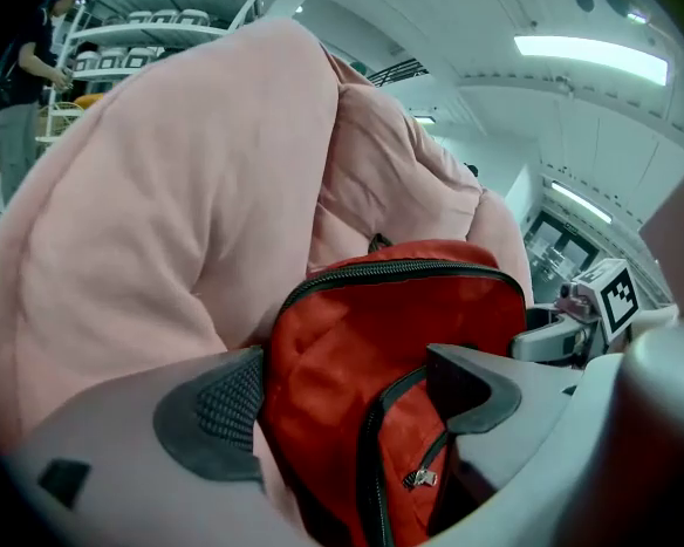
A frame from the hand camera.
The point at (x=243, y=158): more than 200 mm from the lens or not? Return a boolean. false
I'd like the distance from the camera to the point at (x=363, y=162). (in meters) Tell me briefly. Along the camera's viewing axis, the point at (x=363, y=162) is 0.186 m out.
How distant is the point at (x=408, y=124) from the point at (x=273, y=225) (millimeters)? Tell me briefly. The straight-line distance between the point at (x=273, y=225) and the point at (x=408, y=124) is 233 mm.
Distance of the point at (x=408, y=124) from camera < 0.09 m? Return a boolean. false
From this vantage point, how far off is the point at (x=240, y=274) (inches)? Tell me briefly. From where the picture was taken, the point at (x=240, y=274) is about 3.5 in away.
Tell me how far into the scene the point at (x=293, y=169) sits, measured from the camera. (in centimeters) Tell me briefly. In this image, the depth of the point at (x=293, y=169) is roughly 11.6 cm.
